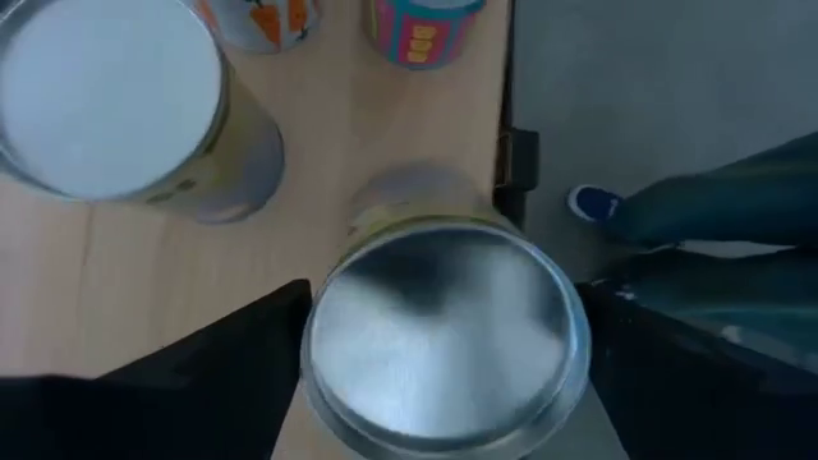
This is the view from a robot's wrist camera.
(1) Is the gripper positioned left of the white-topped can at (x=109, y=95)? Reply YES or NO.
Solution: NO
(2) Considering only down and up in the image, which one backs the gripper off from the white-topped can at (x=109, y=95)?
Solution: down
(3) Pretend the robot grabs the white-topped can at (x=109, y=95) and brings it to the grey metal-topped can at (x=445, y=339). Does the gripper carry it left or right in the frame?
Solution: right
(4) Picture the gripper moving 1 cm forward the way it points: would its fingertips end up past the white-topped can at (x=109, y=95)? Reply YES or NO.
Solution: NO
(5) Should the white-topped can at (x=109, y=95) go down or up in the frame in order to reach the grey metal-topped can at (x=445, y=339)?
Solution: down
